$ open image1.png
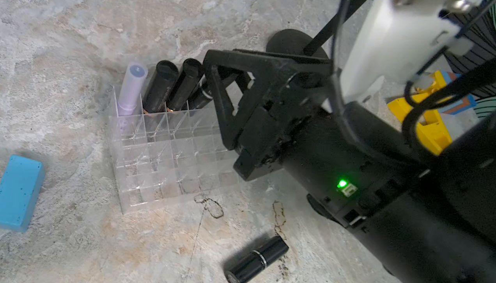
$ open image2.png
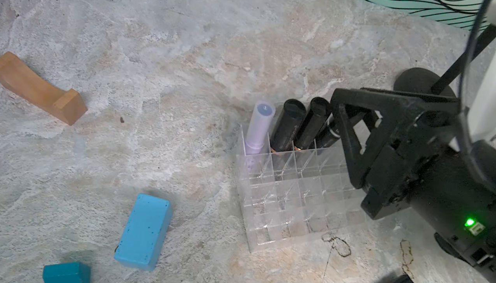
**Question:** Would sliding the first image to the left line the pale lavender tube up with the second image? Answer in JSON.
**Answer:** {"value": "no"}

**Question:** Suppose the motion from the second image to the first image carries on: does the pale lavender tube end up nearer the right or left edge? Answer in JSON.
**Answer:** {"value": "left"}

